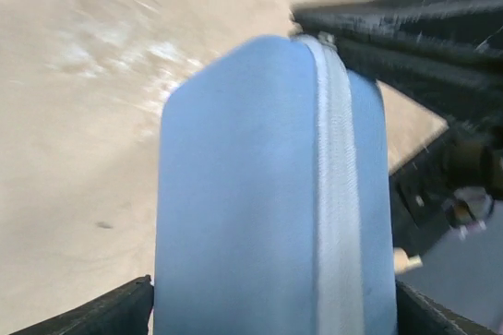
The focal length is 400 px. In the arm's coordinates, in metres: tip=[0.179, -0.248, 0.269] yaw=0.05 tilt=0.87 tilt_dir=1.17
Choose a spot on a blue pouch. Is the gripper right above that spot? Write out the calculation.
Blue pouch: pixel (247, 229)
Spot straight below the gripper: (272, 288)
Gap right in the image ≈ -0.022 m
Gap up in the image ≈ 0.025 m
Image right, in the arm's axes = (cos(yaw), sin(yaw)) = (cos(0.05), sin(0.05)) = (0.999, 0.050)
Image up, in the arm's axes = (-sin(yaw), cos(yaw)) = (-0.050, 0.999)
Move = gap right × image right + gap up × image up = -0.022 × (0.999, 0.050) + 0.025 × (-0.050, 0.999) = (-0.023, 0.024) m
Target = tip + move = (0.179, -0.248) + (-0.023, 0.024) = (0.156, -0.224) m
Distance to move = √((-0.023)² + 0.024²) = 0.033 m
Lined up (within 0.02 m)? 0.033 ≥ 0.02, so no
